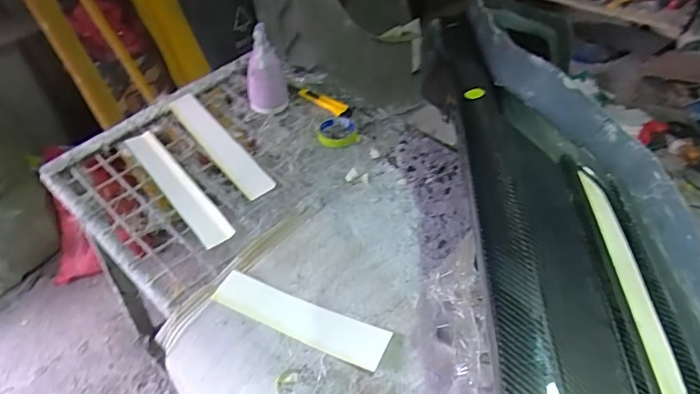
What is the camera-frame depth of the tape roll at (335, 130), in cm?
104.7
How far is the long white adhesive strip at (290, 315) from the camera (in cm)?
75.9
